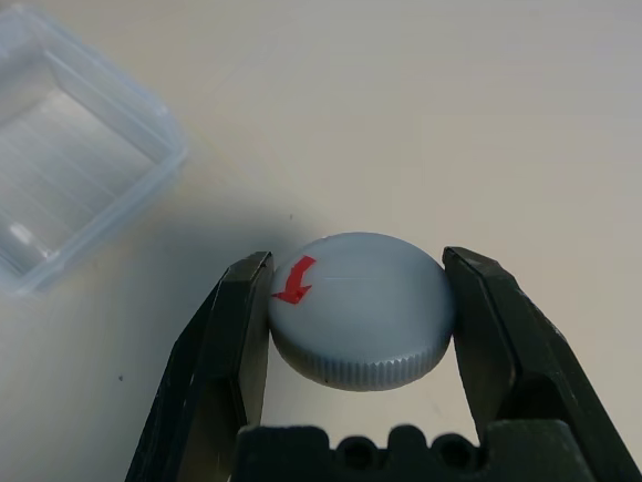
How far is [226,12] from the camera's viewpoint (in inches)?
12.14

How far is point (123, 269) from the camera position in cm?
22.1

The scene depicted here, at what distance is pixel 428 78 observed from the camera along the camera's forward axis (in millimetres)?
311

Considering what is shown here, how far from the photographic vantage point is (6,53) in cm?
25.1

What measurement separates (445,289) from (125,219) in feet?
0.594

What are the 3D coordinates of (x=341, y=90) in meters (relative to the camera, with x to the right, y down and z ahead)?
(0.013, -0.102, 0.294)

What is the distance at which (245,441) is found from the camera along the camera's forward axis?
61 mm

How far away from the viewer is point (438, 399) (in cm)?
21.6

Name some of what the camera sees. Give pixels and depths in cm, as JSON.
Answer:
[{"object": "curved red arrow", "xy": [294, 284], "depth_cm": 11.3}, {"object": "grey cap", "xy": [362, 324], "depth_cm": 10.4}]

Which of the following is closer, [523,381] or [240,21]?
[523,381]

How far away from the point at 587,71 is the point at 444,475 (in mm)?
385

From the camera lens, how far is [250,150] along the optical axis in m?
0.262

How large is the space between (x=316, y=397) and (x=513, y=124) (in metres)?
0.230

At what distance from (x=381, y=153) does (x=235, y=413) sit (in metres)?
0.220

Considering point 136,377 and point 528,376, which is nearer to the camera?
point 528,376

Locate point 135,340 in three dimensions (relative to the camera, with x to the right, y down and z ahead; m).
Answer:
(-0.089, 0.048, 0.208)

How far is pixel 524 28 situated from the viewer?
0.353 m

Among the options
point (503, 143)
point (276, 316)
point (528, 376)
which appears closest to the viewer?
point (528, 376)
